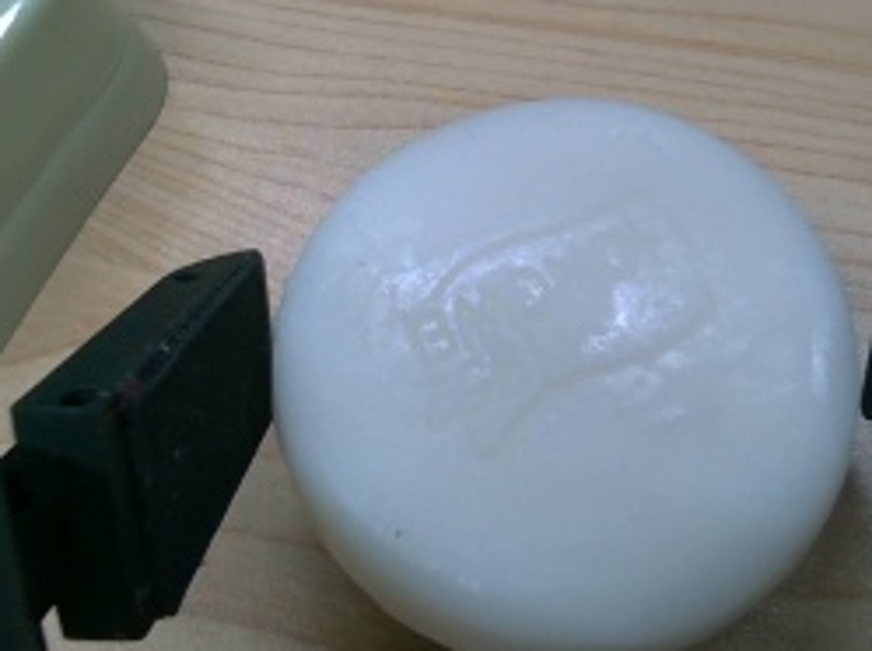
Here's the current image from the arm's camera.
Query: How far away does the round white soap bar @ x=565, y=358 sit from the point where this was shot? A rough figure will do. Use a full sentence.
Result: In camera coordinates, the round white soap bar @ x=565, y=358 has a depth of 3 in.
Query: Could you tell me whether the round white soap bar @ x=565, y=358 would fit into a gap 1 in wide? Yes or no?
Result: No
